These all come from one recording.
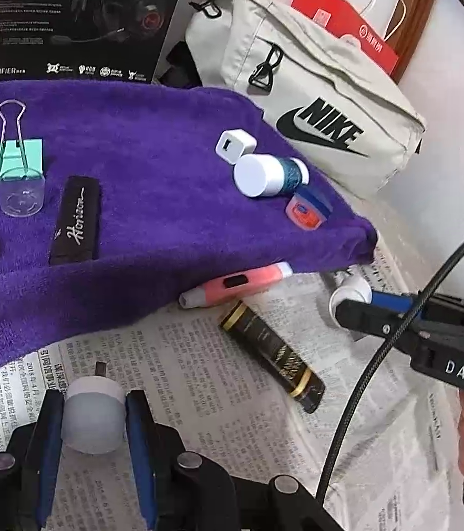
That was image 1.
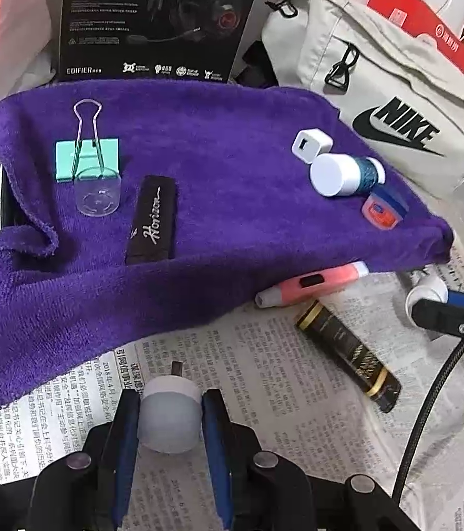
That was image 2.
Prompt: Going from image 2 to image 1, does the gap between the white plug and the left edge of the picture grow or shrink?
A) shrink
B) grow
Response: A

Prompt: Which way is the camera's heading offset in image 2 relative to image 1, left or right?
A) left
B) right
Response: A

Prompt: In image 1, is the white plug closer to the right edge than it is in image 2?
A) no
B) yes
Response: A

